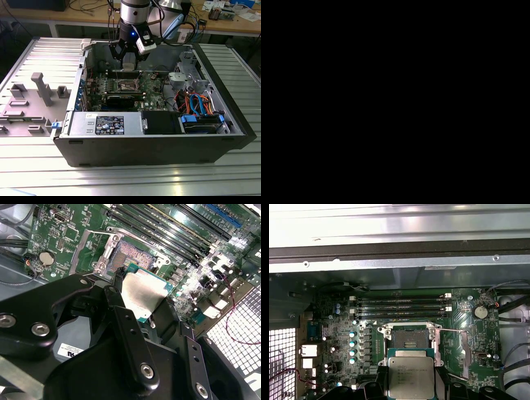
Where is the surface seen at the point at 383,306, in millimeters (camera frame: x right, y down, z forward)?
(-26, 3, 262)

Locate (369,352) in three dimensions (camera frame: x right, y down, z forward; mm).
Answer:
(-47, 75, 253)

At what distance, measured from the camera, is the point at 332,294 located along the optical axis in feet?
0.877

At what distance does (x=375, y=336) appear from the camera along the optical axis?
260 mm

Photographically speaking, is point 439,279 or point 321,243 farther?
point 321,243

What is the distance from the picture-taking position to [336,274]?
0.178 m

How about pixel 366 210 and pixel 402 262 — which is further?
pixel 366 210

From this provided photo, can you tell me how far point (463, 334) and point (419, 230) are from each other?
19.5 centimetres

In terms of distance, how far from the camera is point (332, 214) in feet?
0.981

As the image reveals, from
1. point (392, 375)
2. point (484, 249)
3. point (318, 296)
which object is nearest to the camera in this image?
point (484, 249)

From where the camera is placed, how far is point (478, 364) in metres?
0.252

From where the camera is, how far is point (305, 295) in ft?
0.683

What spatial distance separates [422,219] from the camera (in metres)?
0.293

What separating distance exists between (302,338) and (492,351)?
0.964 feet

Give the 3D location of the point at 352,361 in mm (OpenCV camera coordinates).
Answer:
(-76, 91, 256)

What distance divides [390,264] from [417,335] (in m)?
0.163

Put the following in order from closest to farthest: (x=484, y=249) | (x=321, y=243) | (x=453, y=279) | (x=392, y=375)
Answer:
(x=484, y=249) < (x=392, y=375) < (x=453, y=279) < (x=321, y=243)

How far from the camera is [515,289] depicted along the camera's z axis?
0.895ft

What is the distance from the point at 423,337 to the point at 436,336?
20 mm

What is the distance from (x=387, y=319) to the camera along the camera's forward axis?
0.856 feet

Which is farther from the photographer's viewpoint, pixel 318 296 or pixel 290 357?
pixel 318 296

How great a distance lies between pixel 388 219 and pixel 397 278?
0.164 meters

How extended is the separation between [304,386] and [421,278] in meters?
0.235
